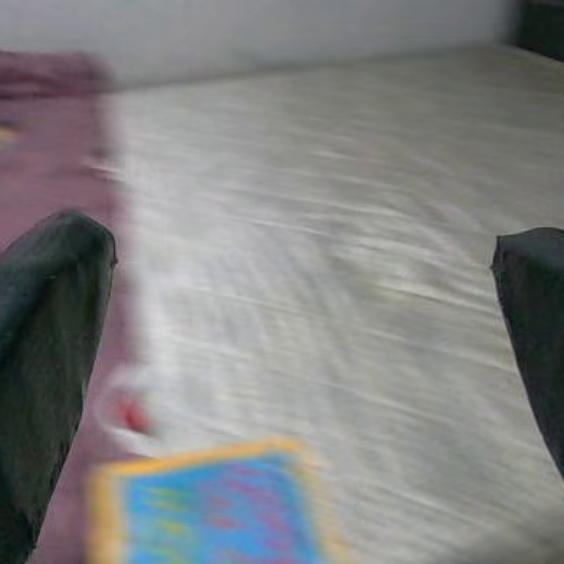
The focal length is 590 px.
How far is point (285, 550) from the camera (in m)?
0.453
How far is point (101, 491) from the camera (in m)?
0.487
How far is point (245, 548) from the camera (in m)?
0.453
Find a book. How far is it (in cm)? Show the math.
Position in the image: (213, 515)
Opposite edges: (88, 505), (317, 505)
Size in pixels = 317 - 88 = 229 px
Real size ~ 18.8 cm
Depth = focal length * real size / size in pixels = 590 * 18.8 / 229 = 48.4 cm
